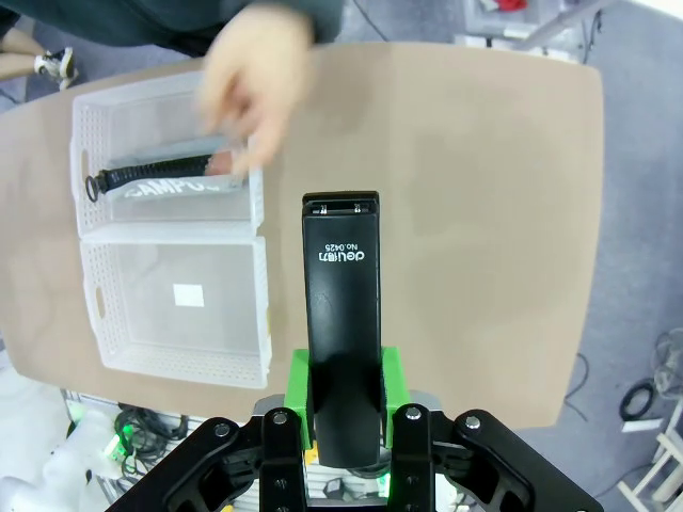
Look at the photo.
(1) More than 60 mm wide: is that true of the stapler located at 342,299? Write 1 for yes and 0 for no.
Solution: 0
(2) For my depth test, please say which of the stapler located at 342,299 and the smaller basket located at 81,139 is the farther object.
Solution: the smaller basket
